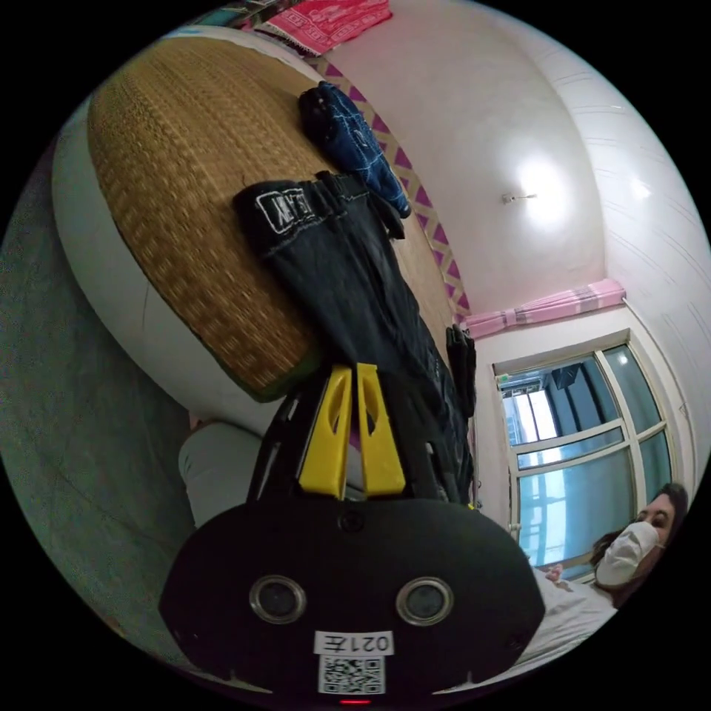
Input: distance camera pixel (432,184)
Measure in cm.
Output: 139.2
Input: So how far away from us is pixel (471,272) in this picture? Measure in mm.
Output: 1930
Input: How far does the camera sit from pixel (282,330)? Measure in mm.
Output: 145
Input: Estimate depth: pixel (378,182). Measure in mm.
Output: 348
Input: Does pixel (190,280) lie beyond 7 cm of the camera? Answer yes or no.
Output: Yes
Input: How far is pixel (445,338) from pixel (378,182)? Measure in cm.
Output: 71.1
